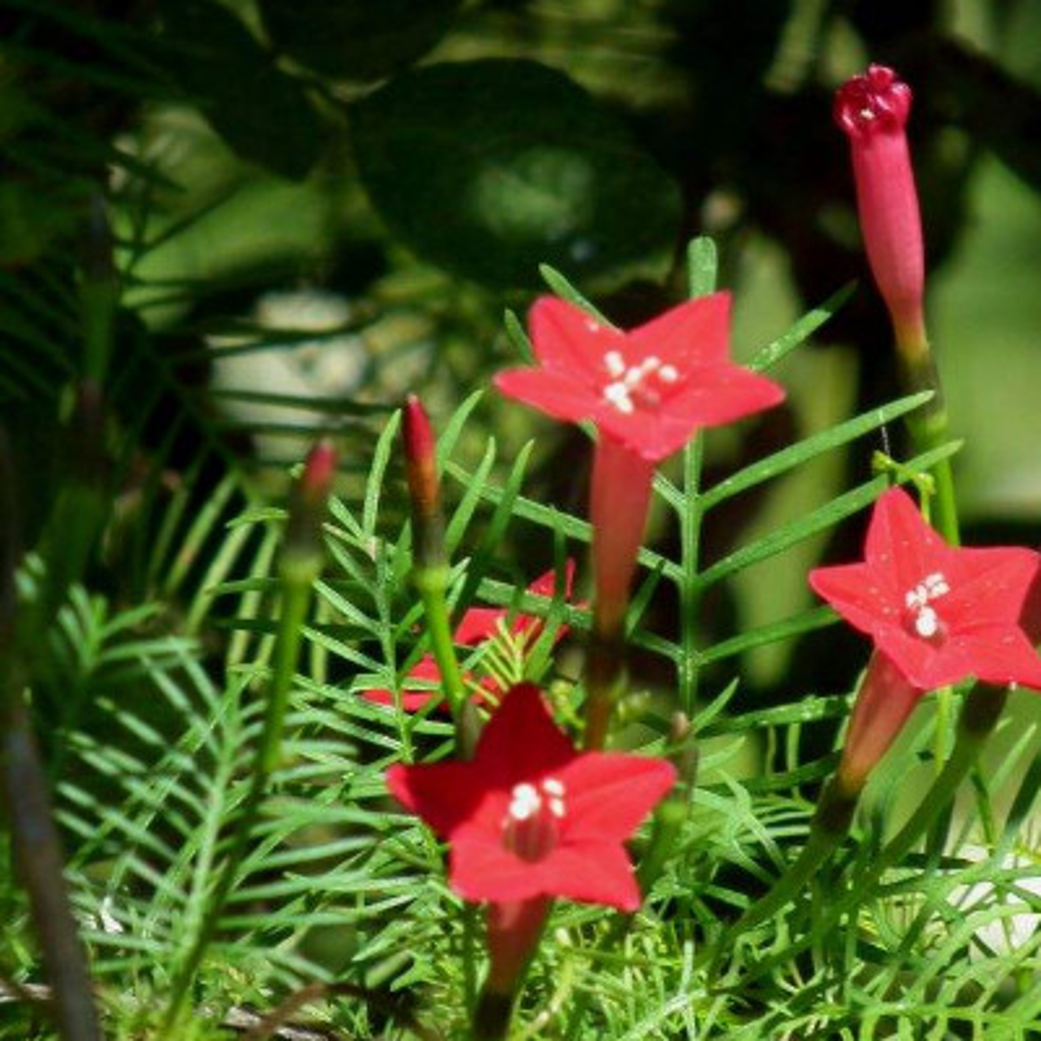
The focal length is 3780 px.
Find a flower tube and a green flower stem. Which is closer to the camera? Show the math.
Flower tube: at (631, 435), depth: about 24.7 cm
Green flower stem: at (930, 425), depth: about 29.2 cm
Comparison: 24.7 < 29.2
Closer: flower tube
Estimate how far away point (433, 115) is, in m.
0.374
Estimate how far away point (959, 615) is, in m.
0.263
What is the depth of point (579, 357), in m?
0.253
